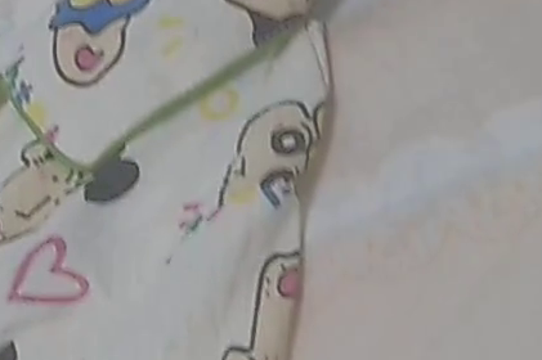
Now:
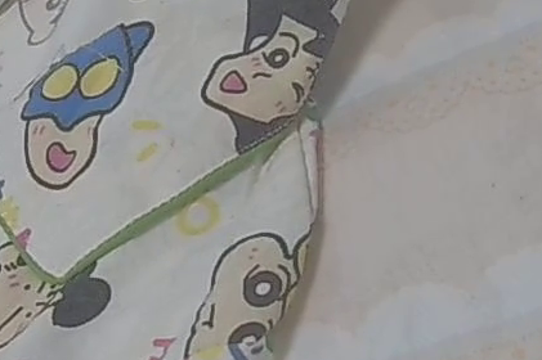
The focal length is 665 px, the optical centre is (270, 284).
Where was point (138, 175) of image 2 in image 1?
[164, 66]
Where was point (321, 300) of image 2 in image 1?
[338, 158]
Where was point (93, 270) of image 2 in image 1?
[122, 153]
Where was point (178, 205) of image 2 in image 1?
[201, 92]
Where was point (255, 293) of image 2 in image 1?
[281, 146]
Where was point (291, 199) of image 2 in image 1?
[306, 78]
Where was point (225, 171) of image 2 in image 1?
[243, 62]
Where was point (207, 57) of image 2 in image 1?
out of view
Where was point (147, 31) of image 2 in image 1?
out of view
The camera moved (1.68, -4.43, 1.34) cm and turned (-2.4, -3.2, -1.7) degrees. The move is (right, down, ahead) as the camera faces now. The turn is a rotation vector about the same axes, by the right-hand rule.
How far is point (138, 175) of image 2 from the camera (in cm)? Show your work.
In image 1: (164, 66)
Lens distortion: too large to triangulate
Estimated depth ≈ 17.9 cm
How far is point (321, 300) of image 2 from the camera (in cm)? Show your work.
In image 1: (338, 158)
Lens distortion: small
With the camera's turn undone = (338, 158) rotated by (2.4, 3.2, 1.7) degrees = (381, 131)
Parallax in y = 131 − 300 = -169 px
Pixels from centre = 131 − 284 = -153 px
Depth = (focal length × move down − pixels from centre × move ahead) ÷ parallax = (665 × (-4.43) − (-153) × 1.34) ÷ (-169) = (-2945.95 − (-205.02)) ÷ (-169) = -2740.93 ÷ (-169) = 16.2 cm
